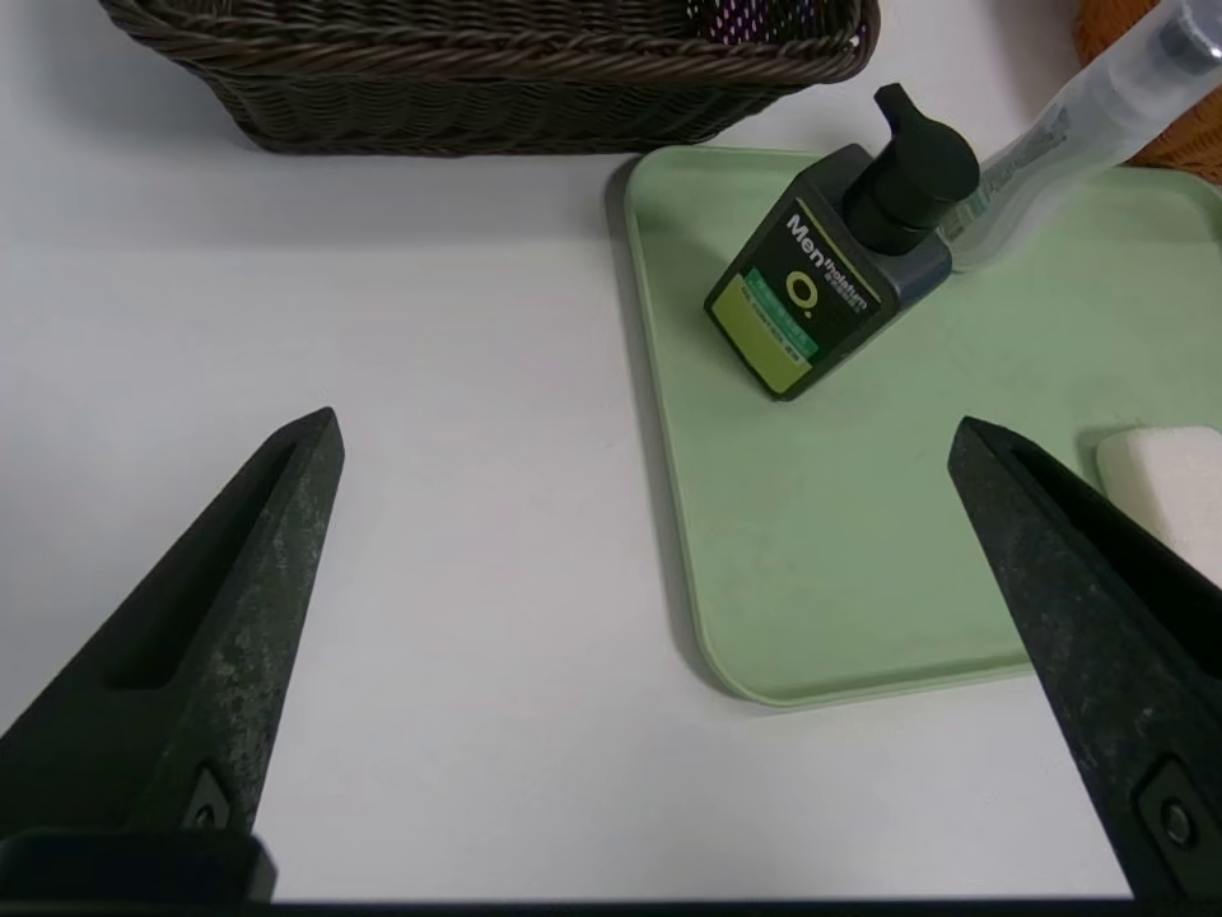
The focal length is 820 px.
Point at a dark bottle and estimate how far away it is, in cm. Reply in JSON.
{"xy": [844, 256], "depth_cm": 29.7}
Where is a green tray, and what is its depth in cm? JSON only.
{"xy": [1110, 335], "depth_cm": 44.6}
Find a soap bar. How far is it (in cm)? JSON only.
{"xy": [1172, 482], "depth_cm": 38.6}
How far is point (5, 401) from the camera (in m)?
0.308
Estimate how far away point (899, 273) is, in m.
0.291
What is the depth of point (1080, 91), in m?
0.336
